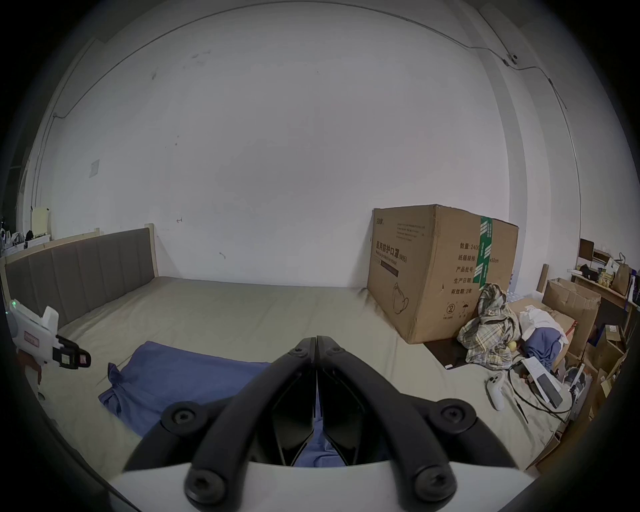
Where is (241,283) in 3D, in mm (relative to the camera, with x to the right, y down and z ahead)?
(-487, 168, 1095)

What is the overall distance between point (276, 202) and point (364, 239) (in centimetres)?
56.8

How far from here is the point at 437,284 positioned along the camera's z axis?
0.554 meters

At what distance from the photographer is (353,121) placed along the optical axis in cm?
95.9

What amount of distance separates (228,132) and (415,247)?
1.227 metres

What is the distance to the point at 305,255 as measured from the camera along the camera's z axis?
1126 mm

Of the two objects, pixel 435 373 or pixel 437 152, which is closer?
pixel 435 373

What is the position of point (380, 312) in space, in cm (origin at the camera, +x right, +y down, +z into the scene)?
(28.7, 26.7, 85.6)

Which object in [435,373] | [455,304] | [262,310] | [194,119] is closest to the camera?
[435,373]

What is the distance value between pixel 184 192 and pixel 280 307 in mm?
978

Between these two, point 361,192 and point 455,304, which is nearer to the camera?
point 455,304

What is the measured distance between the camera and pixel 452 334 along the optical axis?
60.6 centimetres

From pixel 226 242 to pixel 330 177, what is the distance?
742 millimetres

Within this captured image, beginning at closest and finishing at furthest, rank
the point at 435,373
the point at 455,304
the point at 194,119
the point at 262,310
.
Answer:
the point at 435,373
the point at 455,304
the point at 262,310
the point at 194,119

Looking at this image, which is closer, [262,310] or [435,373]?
[435,373]

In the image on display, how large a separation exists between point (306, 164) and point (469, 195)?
46.55 inches

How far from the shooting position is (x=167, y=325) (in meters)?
0.561

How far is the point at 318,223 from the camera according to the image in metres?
1.088

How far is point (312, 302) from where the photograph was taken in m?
0.926

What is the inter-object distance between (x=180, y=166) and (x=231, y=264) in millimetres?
783

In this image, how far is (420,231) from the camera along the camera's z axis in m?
0.597

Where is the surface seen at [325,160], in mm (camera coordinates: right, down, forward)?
(28, -555, 1010)

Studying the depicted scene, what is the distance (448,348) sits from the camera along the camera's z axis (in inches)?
21.54
